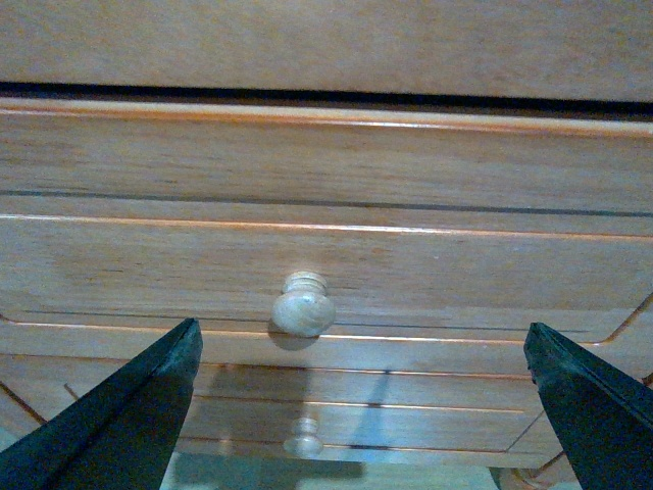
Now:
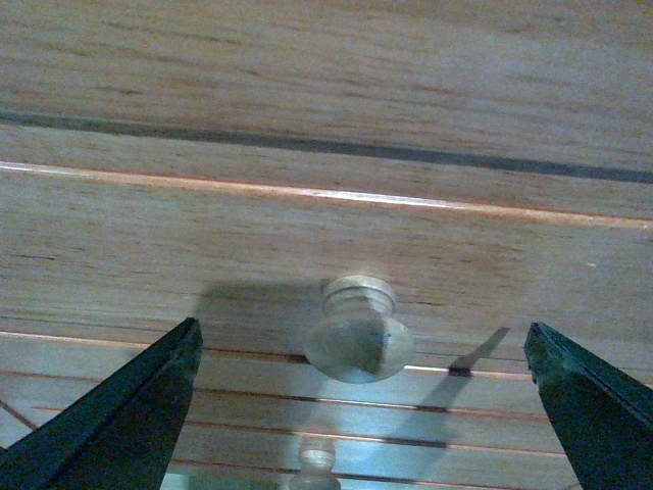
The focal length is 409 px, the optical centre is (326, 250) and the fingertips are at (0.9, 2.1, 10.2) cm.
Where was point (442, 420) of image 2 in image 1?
[388, 382]
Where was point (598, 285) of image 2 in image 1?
[445, 269]
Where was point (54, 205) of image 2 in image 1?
[126, 239]
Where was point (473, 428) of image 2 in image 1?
[413, 387]
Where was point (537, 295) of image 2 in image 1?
[412, 278]
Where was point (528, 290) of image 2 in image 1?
[406, 275]
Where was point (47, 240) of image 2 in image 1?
[119, 259]
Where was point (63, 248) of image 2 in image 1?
[129, 264]
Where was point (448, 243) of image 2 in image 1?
[348, 249]
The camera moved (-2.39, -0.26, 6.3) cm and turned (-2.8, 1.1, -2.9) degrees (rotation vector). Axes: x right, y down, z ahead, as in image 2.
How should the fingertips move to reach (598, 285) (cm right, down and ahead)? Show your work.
Same point in image 1: (445, 269)
Lens distortion: small
Corrected for the turn = (445, 269) rotated by (2.8, -1.1, 2.9) degrees = (436, 255)
Disparity in x = 436 − 598 = -162 px
Pixels from centre = 436 − 326 = 110 px
Depth = (focal length × move right − pixels from centre × move ahead) / disparity = (409 × (-2.39) − 110 × 6.3) / (-162) = (-977.51 − 693) / (-162) = -1670.51 / (-162) = 10.3 cm
Right of the camera = (x − centre x) × depth / focal length = (598 − 326) × 10.3 / 409 = 6.8 cm
Down from the camera = (y − centre y) × depth / focal length = (285 − 250) × 10.3 / 409 = 0.9 cm
Offset = (right, down, depth) − fingertips = (6.8, 0.9, 10.3) − (0.9, 2.1, 10.2) = (5.9, -1.2, 0.1) cm
Between the fingers? no
